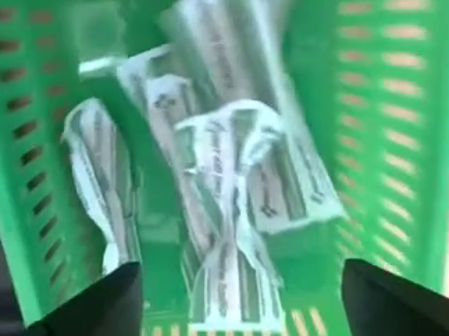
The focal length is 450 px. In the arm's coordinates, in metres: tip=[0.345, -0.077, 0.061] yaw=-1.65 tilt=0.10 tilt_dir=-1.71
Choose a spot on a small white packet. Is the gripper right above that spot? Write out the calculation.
Small white packet: at (100, 153)
Where the gripper would land: (220, 222)
Gap right in the picture ≈ -0.036 m
Gap up in the picture ≈ 0.020 m
Picture right, in the arm's axes = (cos(yaw), sin(yaw)) = (cos(-1.65), sin(-1.65)) = (-0.079, -0.997)
Picture up, in the arm's axes = (-sin(yaw), cos(yaw)) = (0.997, -0.079)
Move = gap right · picture right + gap up · picture up = -0.036 · (-0.079, -0.997) + 0.020 · (0.997, -0.079) = (0.023, 0.034) m
New position = tip + move = (0.345, -0.077) + (0.023, 0.034) = (0.368, -0.043) m
Length of the move = √(0.023² + 0.034²) = 0.041 m
Lined up (within 0.02 m)? 0.041 ≥ 0.02, so no
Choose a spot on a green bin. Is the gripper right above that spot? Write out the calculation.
Green bin: at (45, 4)
Where the gripper would land: (220, 222)
Gap right in the picture ≈ -0.049 m
Gap up in the picture ≈ 0.063 m
Picture right, in the arm's axes = (cos(yaw), sin(yaw)) = (cos(-1.65), sin(-1.65)) = (-0.079, -0.997)
Picture up, in the arm's axes = (-sin(yaw), cos(yaw)) = (0.997, -0.079)
Move = gap right · picture right + gap up · picture up = -0.049 · (-0.079, -0.997) + 0.063 · (0.997, -0.079) = (0.067, 0.044) m
New position = tip + move = (0.345, -0.077) + (0.067, 0.044) = (0.412, -0.033) m
Length of the move = √(0.067² + 0.044²) = 0.080 m
Lined up (within 0.02 m)? 0.080 ≥ 0.02, so no
